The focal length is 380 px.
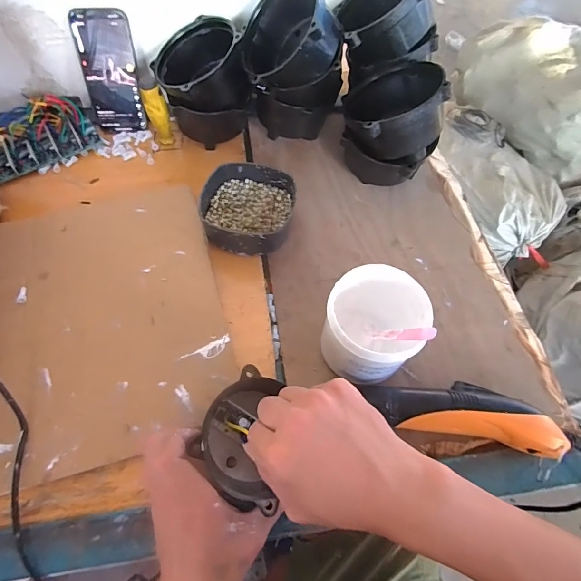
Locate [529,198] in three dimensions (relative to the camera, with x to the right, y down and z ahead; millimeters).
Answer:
(731, -287, 1185)

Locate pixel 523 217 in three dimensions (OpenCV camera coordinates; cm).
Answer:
(67.4, -21.6, 112.5)

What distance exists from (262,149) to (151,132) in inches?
7.29

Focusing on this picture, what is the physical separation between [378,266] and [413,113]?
204 mm

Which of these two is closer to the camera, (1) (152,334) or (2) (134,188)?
(1) (152,334)

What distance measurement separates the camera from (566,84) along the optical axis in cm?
125.2

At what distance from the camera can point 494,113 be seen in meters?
1.39

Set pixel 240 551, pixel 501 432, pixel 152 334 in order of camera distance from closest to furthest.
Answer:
pixel 240 551, pixel 501 432, pixel 152 334

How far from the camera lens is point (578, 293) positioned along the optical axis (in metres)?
1.14

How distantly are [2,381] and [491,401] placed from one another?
49.2 centimetres

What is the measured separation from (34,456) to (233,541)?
0.706 feet

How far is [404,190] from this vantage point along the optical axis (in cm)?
57.3

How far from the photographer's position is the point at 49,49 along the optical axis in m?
0.54

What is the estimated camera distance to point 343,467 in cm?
24.7

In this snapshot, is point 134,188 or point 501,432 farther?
point 134,188

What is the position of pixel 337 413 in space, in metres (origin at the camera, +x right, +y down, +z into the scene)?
(0.031, 0.081, 0.258)

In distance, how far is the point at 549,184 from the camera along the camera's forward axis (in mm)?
1207

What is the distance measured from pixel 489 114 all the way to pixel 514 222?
1.577ft

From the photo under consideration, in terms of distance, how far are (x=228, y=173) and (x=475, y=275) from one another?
35.5cm

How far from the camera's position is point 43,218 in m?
0.50

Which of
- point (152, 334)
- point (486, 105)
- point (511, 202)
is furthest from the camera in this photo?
point (486, 105)

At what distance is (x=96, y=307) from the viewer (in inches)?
17.25

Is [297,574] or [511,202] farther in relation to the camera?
[511,202]
